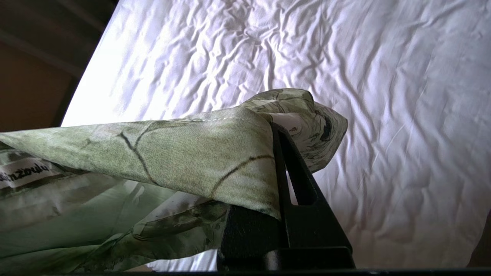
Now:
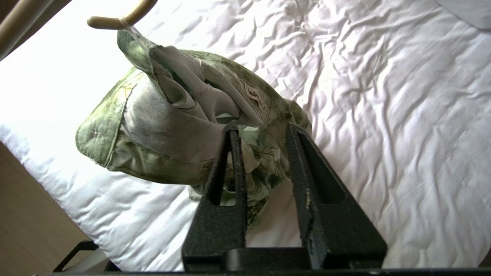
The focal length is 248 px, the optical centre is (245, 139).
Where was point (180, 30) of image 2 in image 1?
[151, 81]
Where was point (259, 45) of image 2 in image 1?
[214, 65]
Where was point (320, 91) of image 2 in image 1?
[278, 81]
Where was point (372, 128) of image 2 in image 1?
[336, 95]
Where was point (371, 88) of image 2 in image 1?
[323, 59]
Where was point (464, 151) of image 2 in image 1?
[436, 80]
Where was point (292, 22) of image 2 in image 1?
[234, 34]
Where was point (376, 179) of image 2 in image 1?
[355, 138]
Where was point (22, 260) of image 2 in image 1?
out of view
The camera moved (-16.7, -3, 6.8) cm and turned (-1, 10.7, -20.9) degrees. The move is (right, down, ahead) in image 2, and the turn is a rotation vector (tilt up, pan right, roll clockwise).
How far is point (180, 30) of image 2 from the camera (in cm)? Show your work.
Same point in image 1: (151, 81)
Lens distortion: small
Corrected for the turn = (151, 81) rotated by (1, -10.7, 20.9) degrees = (125, 30)
Parallax in x = 125 − 180 = -55 px
Pixels from centre = 125 − 245 = -120 px
Depth = (focal length × move right − pixels from centre × move ahead) / parallax = (248 × (-16.7) − (-120) × 6.8) / (-55) = (-4141.6 − (-816)) / (-55) = -3325.6 / (-55) = 60.5 cm
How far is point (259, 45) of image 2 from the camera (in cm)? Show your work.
Same point in image 1: (214, 65)
Lens distortion: small
Corrected for the turn = (214, 65) rotated by (1, -10.7, 20.9) degrees = (197, 43)
Parallax in x = 197 − 259 = -62 px
Pixels from centre = 197 − 245 = -48 px
Depth = (focal length × move right − pixels from centre × move ahead) / parallax = (248 × (-16.7) − (-48) × 6.8) / (-62) = (-4141.6 − (-326.4)) / (-62) = -3815.2 / (-62) = 61.5 cm
